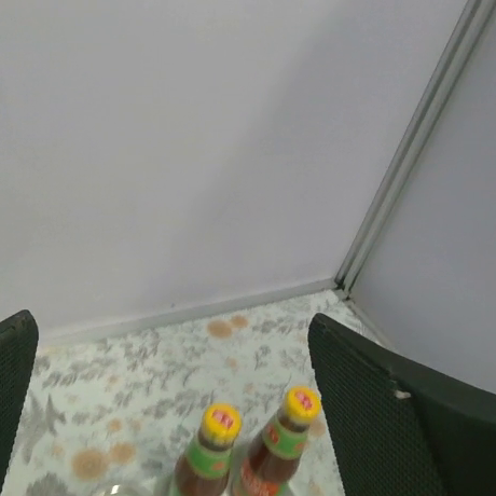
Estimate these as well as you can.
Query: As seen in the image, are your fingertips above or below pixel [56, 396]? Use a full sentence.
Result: The fingertips appear above pixel [56, 396] in the image.
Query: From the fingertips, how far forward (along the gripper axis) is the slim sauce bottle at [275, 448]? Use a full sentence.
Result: In the gripper's forward direction, the gap from the tips to the slim sauce bottle at [275, 448] measures 6.6 cm.
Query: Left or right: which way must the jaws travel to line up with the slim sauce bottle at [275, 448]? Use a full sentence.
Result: To line up with the slim sauce bottle at [275, 448], the gripper must shift right.
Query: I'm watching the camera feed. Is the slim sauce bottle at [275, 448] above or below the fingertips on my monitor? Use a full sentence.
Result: The slim sauce bottle at [275, 448] appears below the fingertips in the image.
